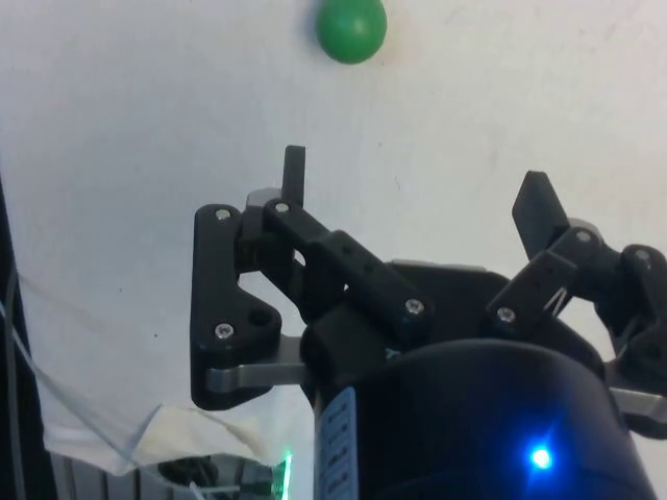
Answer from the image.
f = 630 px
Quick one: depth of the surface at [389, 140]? 45.2 cm.
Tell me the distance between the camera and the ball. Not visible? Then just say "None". 36.5 cm.
